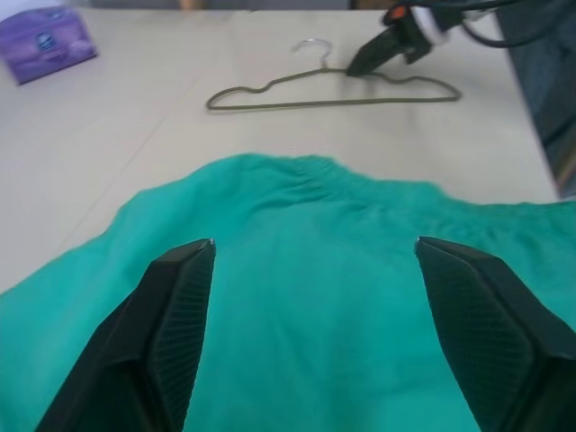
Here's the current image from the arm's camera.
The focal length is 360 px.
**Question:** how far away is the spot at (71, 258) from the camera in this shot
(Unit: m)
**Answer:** Approximately 0.25 m.

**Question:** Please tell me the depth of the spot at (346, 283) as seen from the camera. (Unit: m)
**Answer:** Approximately 0.20 m.

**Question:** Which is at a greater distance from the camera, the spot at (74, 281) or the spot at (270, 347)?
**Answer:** The spot at (74, 281).

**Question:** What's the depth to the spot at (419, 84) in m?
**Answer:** Approximately 0.39 m.

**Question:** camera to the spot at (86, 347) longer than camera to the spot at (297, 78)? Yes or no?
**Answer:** No.

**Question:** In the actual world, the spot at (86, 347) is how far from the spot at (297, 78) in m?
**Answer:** Approximately 0.41 m.

